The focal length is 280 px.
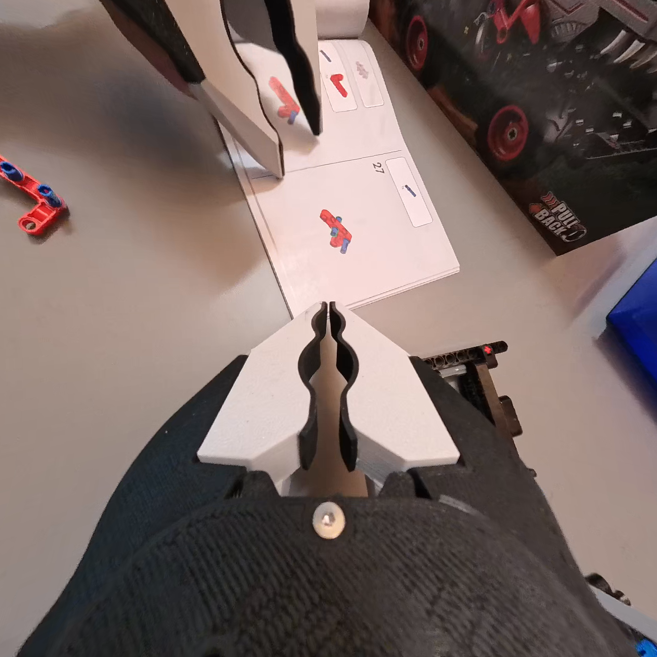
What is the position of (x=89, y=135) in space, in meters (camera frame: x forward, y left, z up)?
(0.156, 0.135, 0.109)

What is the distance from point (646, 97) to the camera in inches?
5.65

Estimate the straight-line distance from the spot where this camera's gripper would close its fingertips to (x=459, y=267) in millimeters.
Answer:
110

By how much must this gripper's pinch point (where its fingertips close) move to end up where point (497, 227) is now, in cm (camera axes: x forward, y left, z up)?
(6.2, -13.1, 6.4)

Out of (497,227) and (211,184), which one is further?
(497,227)

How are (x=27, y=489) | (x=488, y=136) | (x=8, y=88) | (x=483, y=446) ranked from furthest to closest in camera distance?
(x=488, y=136)
(x=8, y=88)
(x=27, y=489)
(x=483, y=446)

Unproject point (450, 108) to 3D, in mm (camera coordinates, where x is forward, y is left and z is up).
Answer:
(216, -96, 172)

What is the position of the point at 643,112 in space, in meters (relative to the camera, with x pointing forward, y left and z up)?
(0.147, -0.168, 0.115)

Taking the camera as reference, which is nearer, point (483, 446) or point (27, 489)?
point (483, 446)

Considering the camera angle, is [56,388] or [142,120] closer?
[56,388]

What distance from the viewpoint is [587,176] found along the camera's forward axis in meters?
0.180

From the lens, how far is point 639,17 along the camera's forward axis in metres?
0.131

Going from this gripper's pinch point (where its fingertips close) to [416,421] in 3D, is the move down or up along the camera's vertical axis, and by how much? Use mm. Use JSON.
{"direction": "down", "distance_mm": 39}

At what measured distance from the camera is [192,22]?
0.344 ft

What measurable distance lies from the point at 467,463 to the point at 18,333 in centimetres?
19.5

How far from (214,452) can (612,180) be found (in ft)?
0.854

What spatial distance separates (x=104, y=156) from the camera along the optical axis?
0.510ft

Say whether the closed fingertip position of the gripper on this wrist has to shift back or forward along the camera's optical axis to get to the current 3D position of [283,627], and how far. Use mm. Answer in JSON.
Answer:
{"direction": "back", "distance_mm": 114}

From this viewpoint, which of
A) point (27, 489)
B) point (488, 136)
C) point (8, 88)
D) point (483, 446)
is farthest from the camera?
point (488, 136)

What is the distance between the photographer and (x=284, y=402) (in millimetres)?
77

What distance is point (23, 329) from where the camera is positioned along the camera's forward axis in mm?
133

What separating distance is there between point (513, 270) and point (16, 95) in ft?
1.075

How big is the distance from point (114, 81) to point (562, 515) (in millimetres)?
393

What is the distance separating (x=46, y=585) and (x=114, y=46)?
28.7cm

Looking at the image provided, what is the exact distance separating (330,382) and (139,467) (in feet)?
0.363

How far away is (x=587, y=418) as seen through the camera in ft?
0.664

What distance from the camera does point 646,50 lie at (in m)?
0.135
